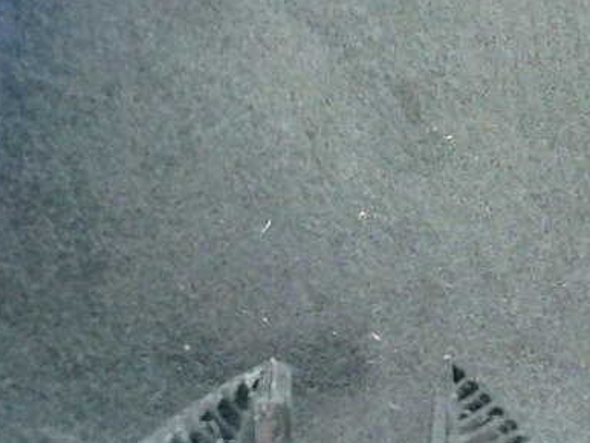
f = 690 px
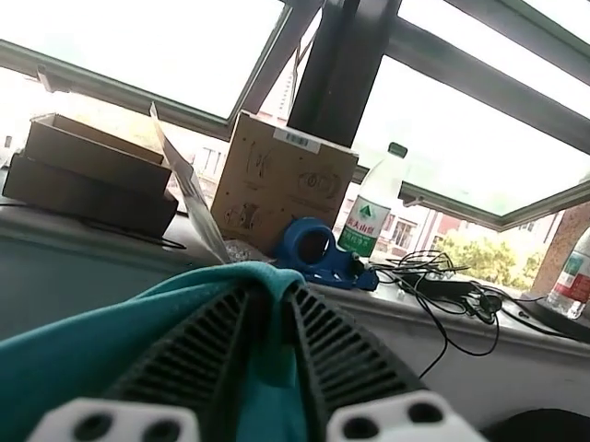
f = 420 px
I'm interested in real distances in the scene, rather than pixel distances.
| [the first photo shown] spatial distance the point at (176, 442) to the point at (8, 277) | 55 millimeters. |
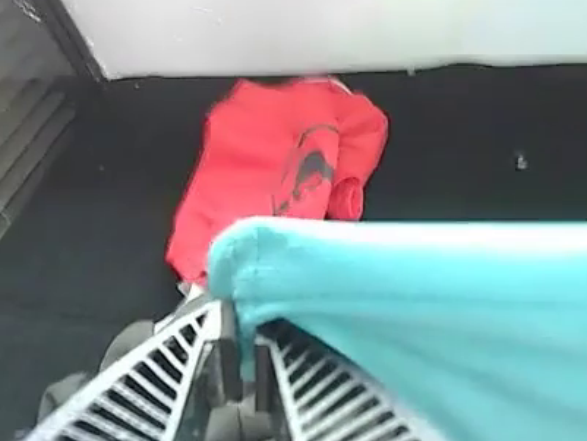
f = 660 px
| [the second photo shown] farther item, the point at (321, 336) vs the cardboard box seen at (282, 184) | The cardboard box seen at (282, 184). |
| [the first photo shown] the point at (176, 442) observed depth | 101 millimeters. |
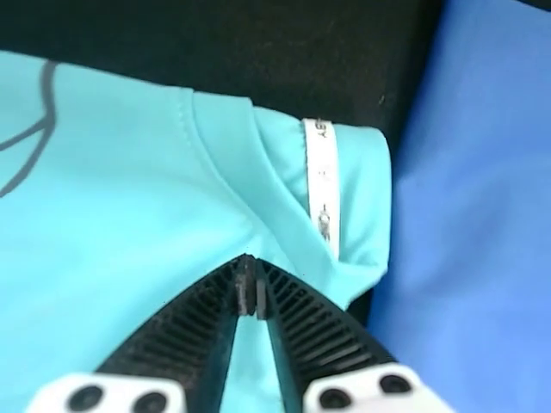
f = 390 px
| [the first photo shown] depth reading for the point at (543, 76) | 172 millimeters. |
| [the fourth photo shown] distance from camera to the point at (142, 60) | 155 millimeters. |
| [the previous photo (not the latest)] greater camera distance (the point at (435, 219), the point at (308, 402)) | The point at (435, 219). |
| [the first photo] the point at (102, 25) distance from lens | 150 millimeters. |
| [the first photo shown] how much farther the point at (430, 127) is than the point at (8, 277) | 27 millimeters. |
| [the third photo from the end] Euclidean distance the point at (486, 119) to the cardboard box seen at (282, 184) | 685 millimeters. |
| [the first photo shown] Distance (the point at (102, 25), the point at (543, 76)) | 103 millimeters. |
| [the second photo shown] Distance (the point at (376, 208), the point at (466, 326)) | 250 millimeters. |
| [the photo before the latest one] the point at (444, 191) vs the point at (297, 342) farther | The point at (444, 191). |
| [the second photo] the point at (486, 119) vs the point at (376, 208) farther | The point at (486, 119). |
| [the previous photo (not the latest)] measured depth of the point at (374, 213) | 557 millimeters. |
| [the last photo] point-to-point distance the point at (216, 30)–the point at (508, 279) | 155 millimeters. |
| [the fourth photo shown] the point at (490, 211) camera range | 163 millimeters. |
